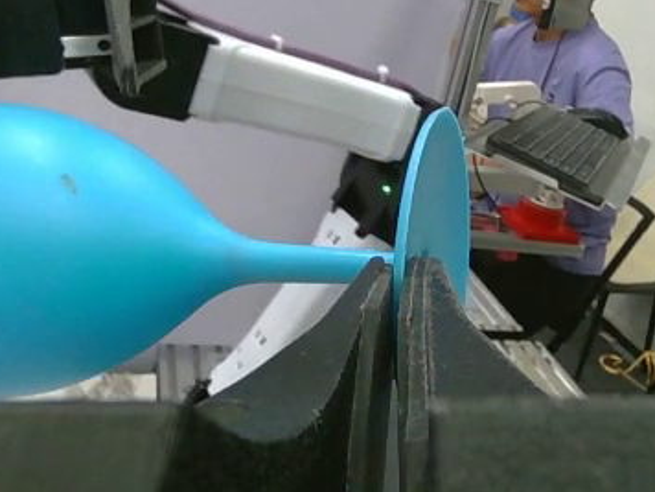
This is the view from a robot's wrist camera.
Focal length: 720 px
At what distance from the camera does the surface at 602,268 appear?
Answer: 1.6 m.
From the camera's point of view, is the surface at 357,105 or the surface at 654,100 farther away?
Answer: The surface at 654,100.
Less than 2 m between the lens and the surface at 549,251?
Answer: Yep.
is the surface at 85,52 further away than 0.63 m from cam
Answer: Nope.
